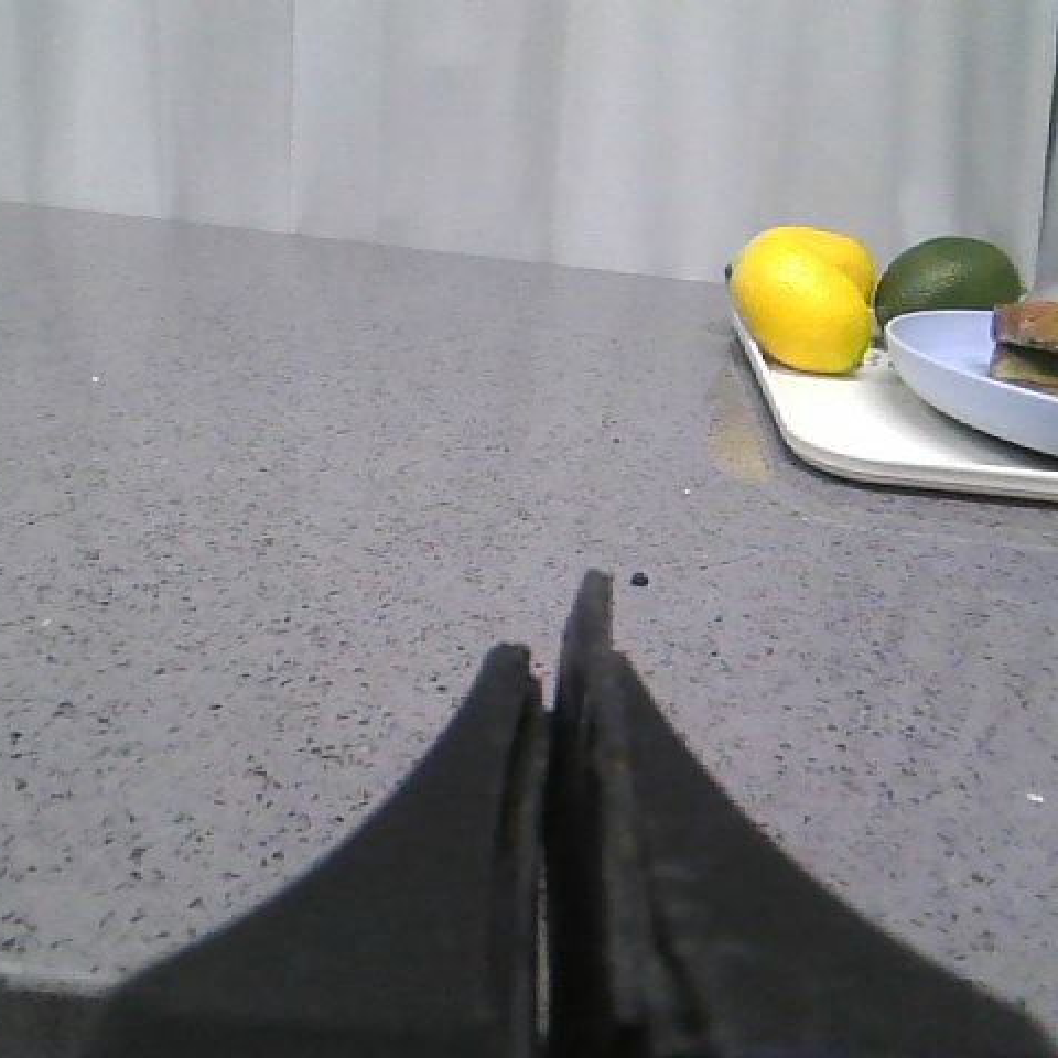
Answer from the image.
Operator: Which vertical rule-of-thirds line is the green fruit at (951, 270) farther from: left or right?
Robot: left
Operator: Which side border of the image, right or left, has more space between it and the tray at (858, 424)?
Robot: left
Operator: If air were blown at the whole lemon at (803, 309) from the photo's middle outward, which way would the whole lemon be pushed, left or right?
Robot: right
